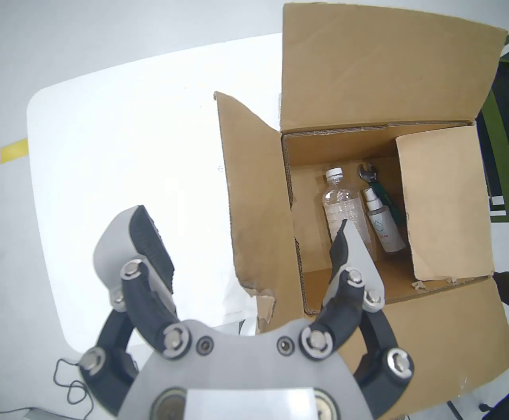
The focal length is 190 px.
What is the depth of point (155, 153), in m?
0.388
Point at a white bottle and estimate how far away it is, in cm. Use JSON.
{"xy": [379, 213], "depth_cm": 36.1}
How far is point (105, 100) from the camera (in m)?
0.386
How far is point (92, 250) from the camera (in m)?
0.374
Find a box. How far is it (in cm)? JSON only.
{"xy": [389, 88], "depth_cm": 22.7}
